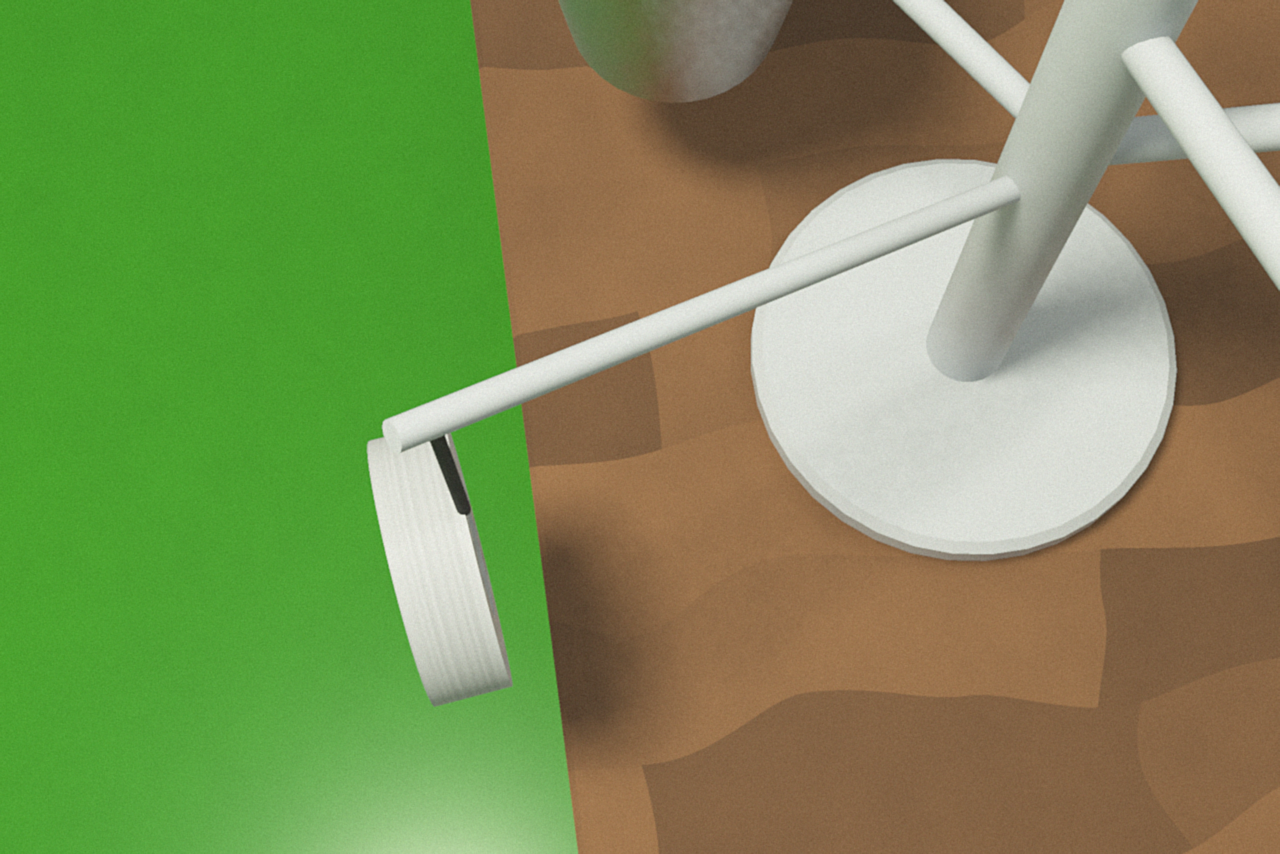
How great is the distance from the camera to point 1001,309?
46.9 cm

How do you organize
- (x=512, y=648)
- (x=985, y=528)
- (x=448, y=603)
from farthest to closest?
(x=512, y=648), (x=985, y=528), (x=448, y=603)

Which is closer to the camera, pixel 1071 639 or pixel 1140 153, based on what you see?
pixel 1140 153

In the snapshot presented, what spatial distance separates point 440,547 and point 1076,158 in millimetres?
167

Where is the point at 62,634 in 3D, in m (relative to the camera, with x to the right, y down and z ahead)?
(-0.425, 0.153, 1.271)

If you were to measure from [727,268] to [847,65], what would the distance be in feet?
0.276

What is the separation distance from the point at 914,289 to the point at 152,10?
42.30 inches

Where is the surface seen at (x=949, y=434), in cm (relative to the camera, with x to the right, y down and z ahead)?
(9.3, 0.2, 51.8)

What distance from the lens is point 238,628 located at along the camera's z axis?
1.272 metres

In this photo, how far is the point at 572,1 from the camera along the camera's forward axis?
0.451 metres

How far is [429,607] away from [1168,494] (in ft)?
0.828

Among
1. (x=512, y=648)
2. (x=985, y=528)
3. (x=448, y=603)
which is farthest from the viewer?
(x=512, y=648)

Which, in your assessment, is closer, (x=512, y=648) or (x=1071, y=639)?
(x=1071, y=639)

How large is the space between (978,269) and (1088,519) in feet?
0.326

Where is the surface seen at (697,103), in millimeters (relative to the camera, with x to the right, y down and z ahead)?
(19, -107, 570)

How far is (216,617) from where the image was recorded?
1.275 metres

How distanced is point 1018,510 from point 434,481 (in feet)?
0.652

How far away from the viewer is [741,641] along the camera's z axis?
1.683 feet

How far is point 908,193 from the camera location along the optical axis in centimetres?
54.4

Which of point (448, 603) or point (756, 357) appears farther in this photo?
point (756, 357)

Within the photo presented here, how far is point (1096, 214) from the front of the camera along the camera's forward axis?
54.2 centimetres

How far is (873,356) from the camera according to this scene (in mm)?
527

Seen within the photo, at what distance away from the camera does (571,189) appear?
561 mm
